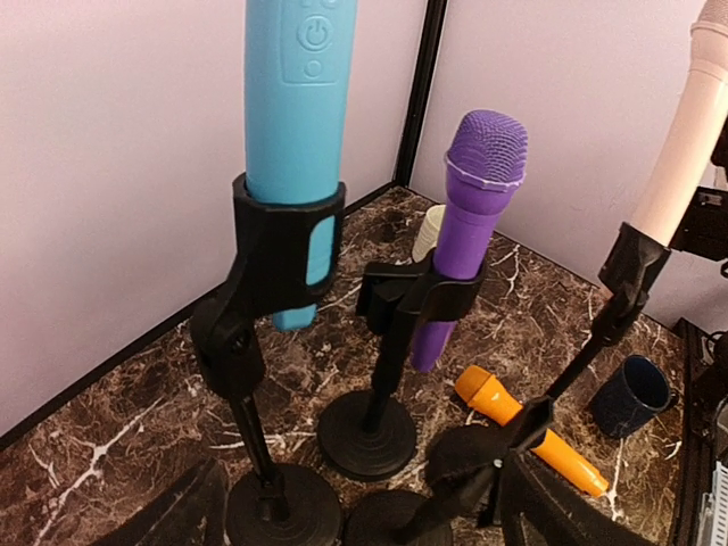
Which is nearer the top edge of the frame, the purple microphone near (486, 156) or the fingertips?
the purple microphone near (486, 156)
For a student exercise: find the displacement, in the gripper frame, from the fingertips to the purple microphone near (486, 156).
right: 68 millimeters / up: 66 millimeters / forward: 143 millimeters
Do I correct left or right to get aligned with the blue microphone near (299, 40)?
left
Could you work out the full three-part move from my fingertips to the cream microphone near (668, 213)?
right: 199 millimeters / up: 45 millimeters / forward: 130 millimeters
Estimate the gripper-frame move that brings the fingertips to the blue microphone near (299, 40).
left: 17 millimeters / up: 107 millimeters / forward: 45 millimeters
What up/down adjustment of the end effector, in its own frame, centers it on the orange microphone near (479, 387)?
down: 200 millimeters
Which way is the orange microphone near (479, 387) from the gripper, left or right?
right
